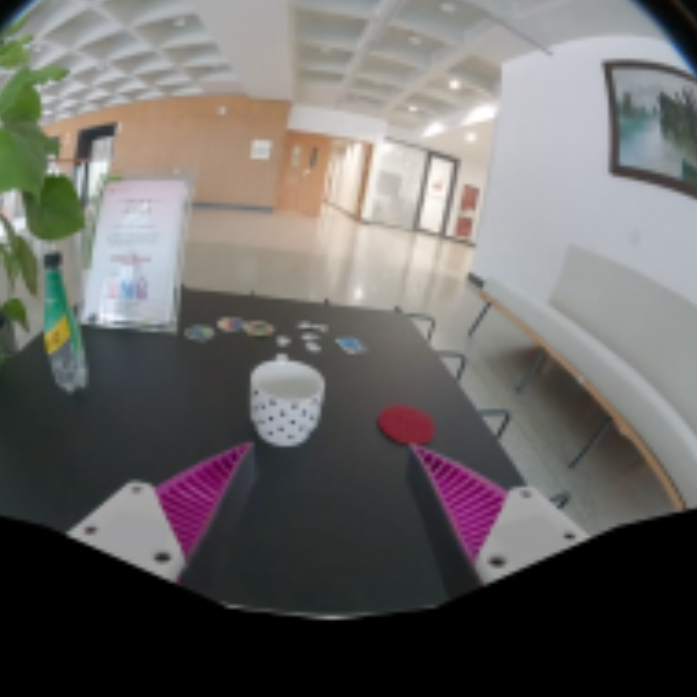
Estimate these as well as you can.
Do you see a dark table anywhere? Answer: yes
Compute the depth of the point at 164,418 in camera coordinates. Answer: 37.4 centimetres
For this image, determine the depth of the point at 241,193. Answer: 653.6 centimetres
